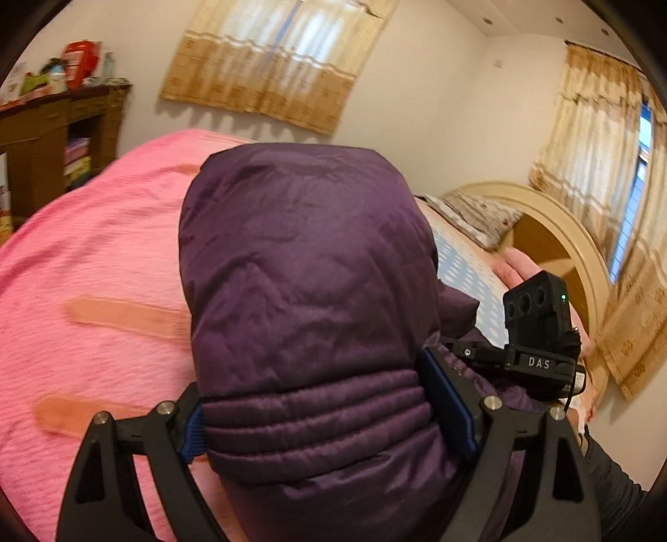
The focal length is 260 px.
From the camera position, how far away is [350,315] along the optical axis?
3.07 inches

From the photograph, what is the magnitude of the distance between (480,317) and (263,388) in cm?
64.6

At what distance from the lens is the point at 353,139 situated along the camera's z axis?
196.6cm

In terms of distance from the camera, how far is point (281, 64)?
4.491 ft

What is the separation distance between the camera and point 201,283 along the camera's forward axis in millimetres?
83

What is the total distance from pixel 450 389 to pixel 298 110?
6.939 feet

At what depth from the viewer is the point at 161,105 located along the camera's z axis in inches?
52.05

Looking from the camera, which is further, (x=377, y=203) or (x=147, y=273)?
(x=147, y=273)

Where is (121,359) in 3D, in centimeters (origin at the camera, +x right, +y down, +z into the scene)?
(-18.6, 6.9, 17.1)

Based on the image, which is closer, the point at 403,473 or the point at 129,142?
the point at 403,473

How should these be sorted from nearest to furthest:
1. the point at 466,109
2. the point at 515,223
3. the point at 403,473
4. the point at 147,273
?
the point at 403,473, the point at 147,273, the point at 515,223, the point at 466,109

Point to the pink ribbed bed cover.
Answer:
(96, 267)

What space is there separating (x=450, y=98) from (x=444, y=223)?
5.392 ft

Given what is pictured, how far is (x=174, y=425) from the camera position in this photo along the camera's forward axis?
0.065 meters

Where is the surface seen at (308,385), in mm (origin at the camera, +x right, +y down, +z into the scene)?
(-5, 29, 69)

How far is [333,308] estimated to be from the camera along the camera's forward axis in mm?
77

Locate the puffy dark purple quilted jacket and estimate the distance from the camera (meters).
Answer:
(309, 271), 0.078 meters

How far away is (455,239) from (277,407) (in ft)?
4.046

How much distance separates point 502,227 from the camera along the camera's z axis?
1271 mm
